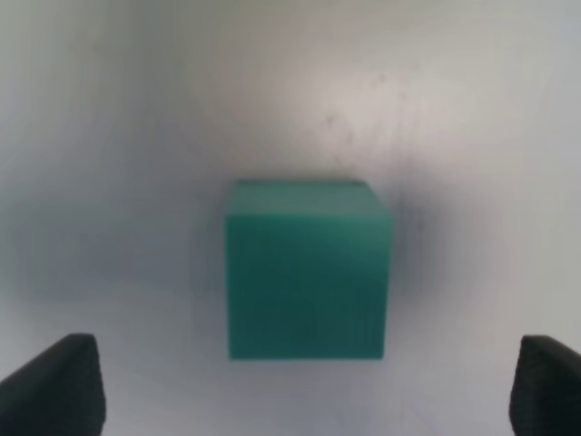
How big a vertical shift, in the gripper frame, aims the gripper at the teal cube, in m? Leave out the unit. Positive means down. -0.021
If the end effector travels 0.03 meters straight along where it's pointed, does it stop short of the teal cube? no
